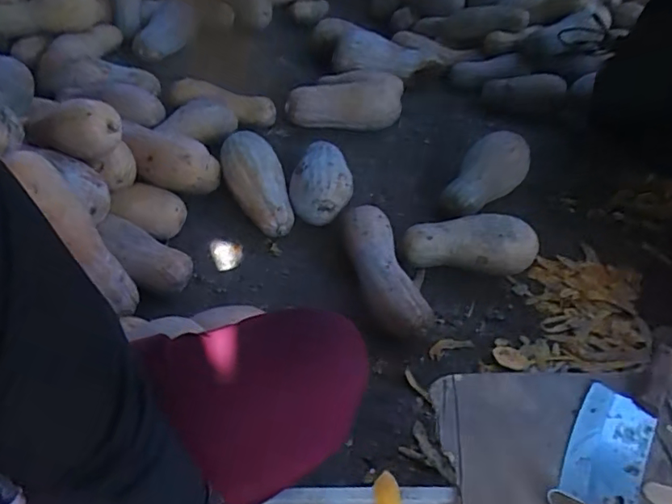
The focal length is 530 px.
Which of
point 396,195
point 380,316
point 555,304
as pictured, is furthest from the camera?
point 396,195

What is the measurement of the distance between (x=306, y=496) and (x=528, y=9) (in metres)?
1.648

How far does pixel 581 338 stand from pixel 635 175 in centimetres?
48.8

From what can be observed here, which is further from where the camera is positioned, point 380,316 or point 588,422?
point 380,316

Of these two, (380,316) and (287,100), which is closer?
(380,316)

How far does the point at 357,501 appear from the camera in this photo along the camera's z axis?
610mm

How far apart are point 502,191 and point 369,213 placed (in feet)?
1.255

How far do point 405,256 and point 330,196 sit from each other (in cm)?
22.7

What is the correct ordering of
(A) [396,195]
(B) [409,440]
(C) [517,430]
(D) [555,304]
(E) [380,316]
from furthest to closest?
1. (A) [396,195]
2. (D) [555,304]
3. (E) [380,316]
4. (B) [409,440]
5. (C) [517,430]

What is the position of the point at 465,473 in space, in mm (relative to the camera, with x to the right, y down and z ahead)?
(153, 263, 637)

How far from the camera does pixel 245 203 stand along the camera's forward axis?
133.1cm

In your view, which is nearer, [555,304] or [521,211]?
[555,304]

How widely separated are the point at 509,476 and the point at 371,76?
132.3 cm

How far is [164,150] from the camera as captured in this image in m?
1.232

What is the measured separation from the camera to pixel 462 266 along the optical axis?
121.3 centimetres

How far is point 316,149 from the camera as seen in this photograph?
1.294 metres

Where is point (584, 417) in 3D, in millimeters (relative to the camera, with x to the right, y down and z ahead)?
(315, 210, 690)

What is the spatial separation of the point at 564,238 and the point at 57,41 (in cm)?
166.6

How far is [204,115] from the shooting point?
1492 millimetres

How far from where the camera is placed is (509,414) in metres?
0.684

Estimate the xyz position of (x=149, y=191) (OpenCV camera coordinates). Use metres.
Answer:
(-0.432, -0.141, 1.205)

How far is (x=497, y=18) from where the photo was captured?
173.7 centimetres

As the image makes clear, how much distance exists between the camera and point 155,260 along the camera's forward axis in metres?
1.080
